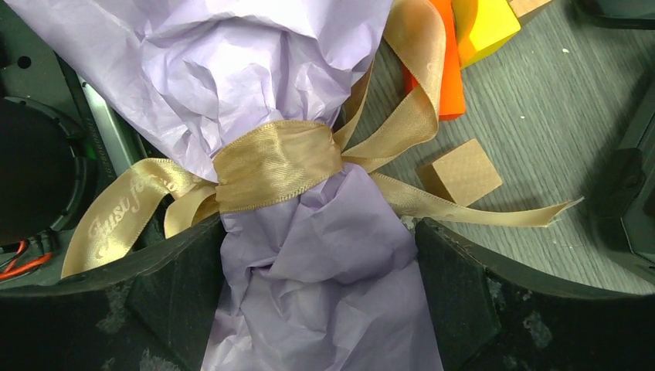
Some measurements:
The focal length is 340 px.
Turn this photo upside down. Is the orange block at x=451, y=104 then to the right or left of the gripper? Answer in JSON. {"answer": "left"}
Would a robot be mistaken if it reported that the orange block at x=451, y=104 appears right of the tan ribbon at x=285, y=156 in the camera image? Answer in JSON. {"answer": "no"}
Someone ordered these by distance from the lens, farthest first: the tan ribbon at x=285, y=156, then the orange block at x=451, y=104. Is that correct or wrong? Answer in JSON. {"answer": "wrong"}
